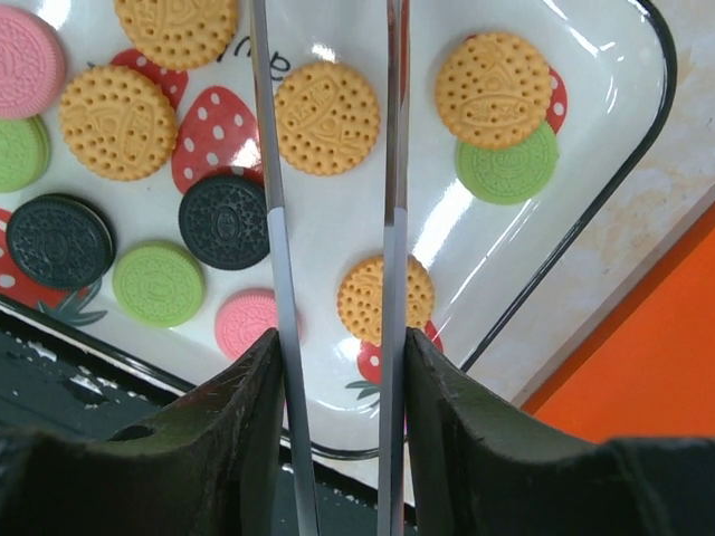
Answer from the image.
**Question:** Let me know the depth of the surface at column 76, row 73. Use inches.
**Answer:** Around 8.2in

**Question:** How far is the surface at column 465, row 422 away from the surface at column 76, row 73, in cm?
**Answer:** Around 21.9cm

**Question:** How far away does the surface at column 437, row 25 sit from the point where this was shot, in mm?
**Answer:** Around 206mm

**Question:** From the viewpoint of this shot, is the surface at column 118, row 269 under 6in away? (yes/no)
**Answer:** No

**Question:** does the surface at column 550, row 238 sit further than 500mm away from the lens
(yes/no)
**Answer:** No

